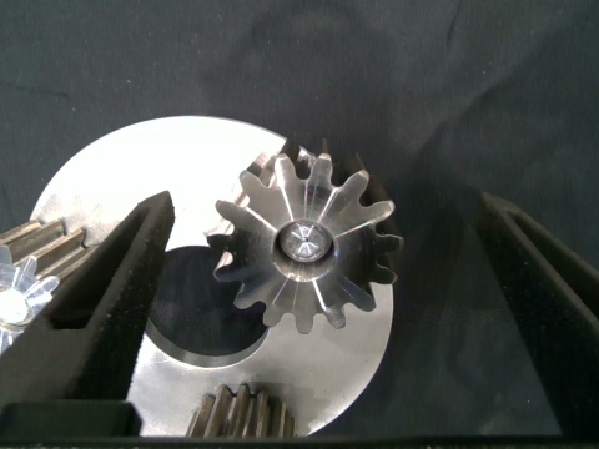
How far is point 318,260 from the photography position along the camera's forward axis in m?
0.103

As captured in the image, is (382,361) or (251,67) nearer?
(251,67)

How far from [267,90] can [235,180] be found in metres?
0.031

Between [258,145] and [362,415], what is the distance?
0.390 ft

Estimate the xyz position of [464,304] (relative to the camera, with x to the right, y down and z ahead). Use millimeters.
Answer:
(61, 30, 152)

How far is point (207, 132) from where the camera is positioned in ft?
0.427

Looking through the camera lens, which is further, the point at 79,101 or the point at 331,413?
the point at 331,413

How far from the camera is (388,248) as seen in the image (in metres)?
0.100

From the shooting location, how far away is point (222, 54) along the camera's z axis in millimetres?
129

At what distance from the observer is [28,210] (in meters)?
0.147

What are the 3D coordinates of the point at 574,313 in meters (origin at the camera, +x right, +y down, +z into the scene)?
(0.056, 0.018, 0.083)

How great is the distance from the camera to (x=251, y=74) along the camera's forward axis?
0.428 feet

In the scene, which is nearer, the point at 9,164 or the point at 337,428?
the point at 9,164

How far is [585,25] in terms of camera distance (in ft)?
0.403

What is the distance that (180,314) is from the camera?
0.515 feet

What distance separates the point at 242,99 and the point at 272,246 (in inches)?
2.27

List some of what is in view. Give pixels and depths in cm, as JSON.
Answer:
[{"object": "large gear", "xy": [305, 243], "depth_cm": 10.2}]

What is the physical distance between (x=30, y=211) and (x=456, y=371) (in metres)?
0.174
